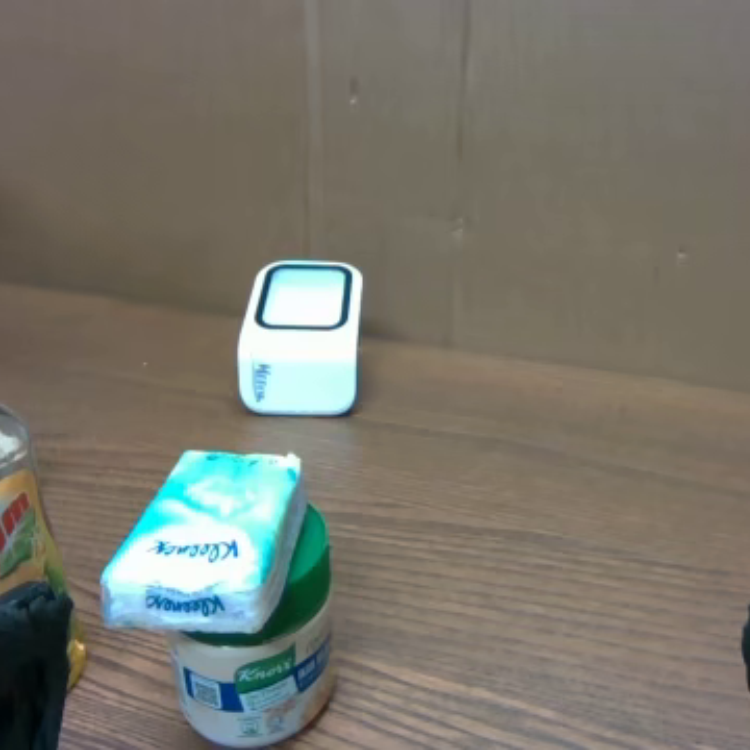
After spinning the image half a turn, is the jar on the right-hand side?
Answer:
Yes.
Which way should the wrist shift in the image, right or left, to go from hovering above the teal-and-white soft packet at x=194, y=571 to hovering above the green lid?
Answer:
Right.
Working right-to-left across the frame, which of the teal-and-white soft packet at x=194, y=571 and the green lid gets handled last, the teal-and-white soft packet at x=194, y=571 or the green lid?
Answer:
The teal-and-white soft packet.
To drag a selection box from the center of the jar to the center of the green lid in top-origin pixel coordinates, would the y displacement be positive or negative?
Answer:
Negative.
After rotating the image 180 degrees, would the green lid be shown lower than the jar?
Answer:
Yes.
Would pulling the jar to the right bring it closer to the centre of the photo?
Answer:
Yes.
